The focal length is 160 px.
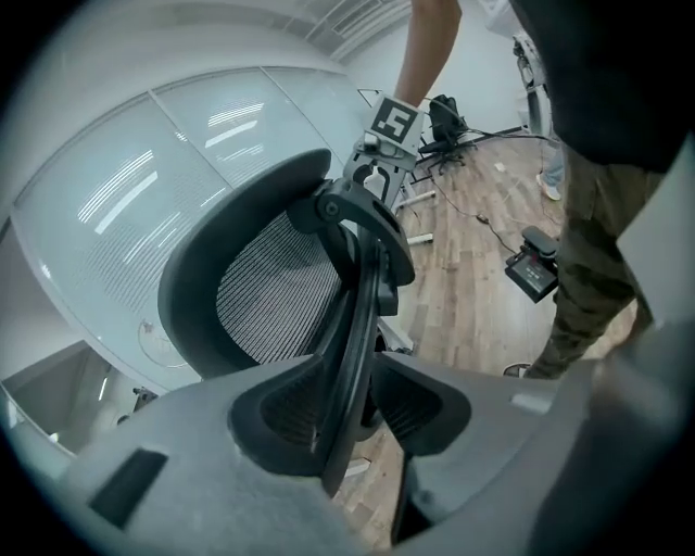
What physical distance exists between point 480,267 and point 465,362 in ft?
2.063

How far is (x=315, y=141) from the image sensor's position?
1194 millimetres

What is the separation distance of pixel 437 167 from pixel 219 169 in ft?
9.570

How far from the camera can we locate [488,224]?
3.495 feet

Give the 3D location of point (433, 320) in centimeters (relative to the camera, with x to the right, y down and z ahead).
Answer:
(54.2, 27.5, 93.6)

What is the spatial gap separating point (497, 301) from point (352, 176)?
1031 millimetres

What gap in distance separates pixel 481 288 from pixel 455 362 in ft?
1.574

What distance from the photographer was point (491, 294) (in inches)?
30.86

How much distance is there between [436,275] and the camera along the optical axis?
112.4 cm

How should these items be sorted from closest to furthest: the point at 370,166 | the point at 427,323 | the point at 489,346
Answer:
the point at 370,166
the point at 489,346
the point at 427,323

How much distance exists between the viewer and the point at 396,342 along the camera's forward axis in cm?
84.8

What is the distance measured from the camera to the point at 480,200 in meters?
1.258

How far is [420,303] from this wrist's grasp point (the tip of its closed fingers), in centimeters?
108.8

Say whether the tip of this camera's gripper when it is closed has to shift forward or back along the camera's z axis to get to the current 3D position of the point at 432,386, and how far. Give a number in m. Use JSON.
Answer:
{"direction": "back", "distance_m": 0.056}

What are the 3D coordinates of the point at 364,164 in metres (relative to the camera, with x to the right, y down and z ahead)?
(0.028, -0.181, 0.232)

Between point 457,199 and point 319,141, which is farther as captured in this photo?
point 457,199

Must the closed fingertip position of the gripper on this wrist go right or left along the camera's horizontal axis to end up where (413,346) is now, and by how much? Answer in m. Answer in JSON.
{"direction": "right", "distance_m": 0.395}

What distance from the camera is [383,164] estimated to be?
0.221m

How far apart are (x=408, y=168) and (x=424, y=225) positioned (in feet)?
5.147

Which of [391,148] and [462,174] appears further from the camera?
[462,174]

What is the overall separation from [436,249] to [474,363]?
92.3 centimetres

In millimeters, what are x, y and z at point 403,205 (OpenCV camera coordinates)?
(777, -986, 2090)

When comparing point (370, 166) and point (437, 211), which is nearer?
point (370, 166)

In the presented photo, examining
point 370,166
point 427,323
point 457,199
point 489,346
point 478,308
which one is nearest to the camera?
point 370,166

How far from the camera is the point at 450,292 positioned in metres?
0.976

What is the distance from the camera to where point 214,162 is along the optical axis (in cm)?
65.9

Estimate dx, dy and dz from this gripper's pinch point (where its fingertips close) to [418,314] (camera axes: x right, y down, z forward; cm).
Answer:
(46.8, 19.6, 91.5)
